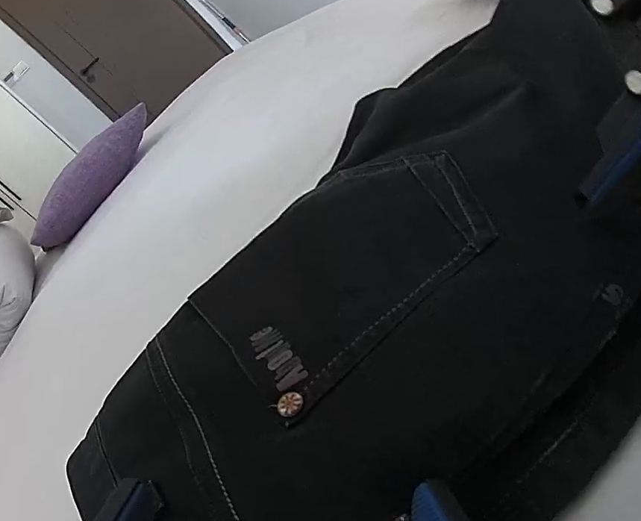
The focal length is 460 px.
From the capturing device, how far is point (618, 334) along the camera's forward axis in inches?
5.16

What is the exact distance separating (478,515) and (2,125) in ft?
8.282

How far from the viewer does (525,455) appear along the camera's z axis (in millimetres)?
123

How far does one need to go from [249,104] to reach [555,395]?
664mm

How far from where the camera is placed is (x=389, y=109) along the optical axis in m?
0.283

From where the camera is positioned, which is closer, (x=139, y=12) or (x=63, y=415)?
(x=63, y=415)

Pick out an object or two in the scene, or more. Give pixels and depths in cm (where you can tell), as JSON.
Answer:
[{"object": "white bed", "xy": [206, 145]}, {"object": "purple cushion", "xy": [94, 175], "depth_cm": 97.7}]

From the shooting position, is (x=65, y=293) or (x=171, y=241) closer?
(x=171, y=241)

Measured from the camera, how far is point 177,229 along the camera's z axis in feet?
1.639

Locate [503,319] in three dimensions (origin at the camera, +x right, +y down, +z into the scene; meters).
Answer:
(0.061, 0.017, 0.144)

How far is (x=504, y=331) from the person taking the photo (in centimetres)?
14.1

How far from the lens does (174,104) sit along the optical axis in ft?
4.557

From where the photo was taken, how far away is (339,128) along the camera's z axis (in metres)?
0.415

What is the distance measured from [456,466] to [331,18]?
83.8cm

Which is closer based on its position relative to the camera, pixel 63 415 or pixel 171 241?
pixel 63 415

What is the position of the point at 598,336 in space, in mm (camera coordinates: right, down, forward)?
(92, 20, 130)

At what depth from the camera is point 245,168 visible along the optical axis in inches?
19.55

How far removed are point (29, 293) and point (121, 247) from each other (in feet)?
1.304
